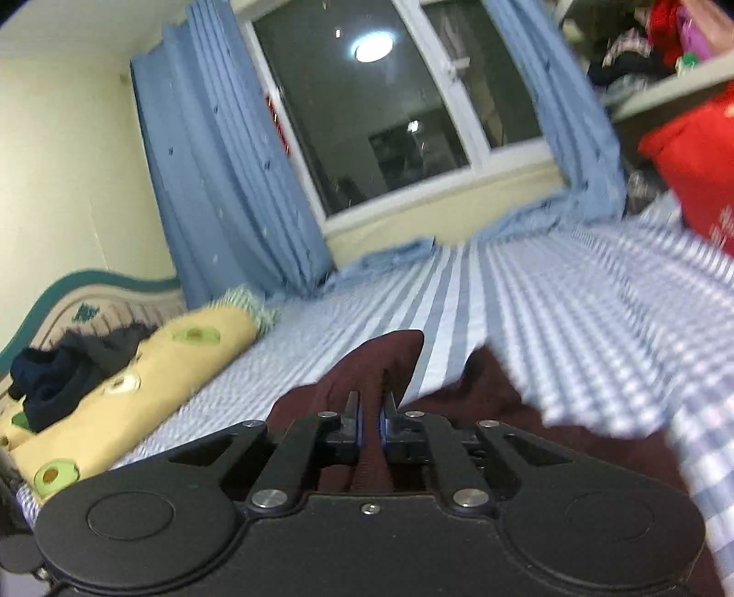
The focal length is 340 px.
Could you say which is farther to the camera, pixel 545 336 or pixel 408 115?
pixel 408 115

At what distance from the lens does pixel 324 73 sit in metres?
1.439

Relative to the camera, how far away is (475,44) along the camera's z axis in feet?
3.867

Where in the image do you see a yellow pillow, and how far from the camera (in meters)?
[138, 391], 0.654 meters

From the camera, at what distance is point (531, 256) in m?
0.850

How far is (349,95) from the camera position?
1.458 meters

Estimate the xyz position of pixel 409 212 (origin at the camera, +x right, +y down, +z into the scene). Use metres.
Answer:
(0.169, -0.459, 1.461)

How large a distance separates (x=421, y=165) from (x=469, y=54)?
2.046 feet

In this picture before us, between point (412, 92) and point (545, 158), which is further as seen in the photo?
point (412, 92)

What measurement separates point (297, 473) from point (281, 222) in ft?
4.829

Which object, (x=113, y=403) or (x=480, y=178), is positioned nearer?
(x=113, y=403)

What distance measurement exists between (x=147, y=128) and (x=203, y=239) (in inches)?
32.80

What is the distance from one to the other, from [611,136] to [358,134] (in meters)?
1.150

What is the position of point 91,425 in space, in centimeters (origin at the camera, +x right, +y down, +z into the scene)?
(-60.5, 23.5, 52.5)

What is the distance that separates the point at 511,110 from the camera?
4.129 ft

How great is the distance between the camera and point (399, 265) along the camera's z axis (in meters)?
1.406

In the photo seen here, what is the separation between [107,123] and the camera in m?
1.359

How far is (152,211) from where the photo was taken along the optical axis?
1.639 metres

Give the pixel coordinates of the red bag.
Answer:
(697, 170)
